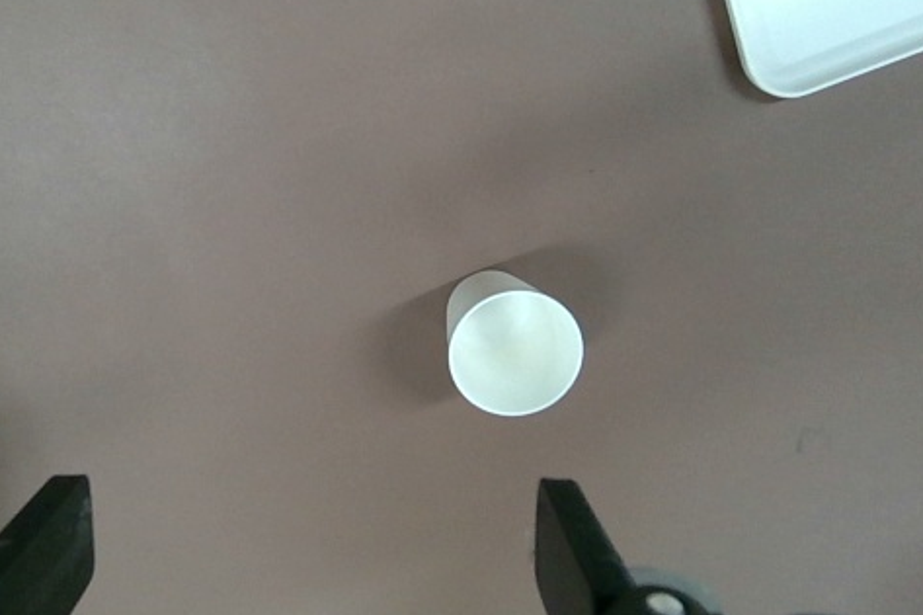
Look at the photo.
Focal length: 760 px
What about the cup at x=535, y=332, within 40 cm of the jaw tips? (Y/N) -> Y
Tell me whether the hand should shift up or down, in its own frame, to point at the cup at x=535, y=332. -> down
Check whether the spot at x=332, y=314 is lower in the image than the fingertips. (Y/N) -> N
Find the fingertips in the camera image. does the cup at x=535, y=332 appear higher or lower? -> higher
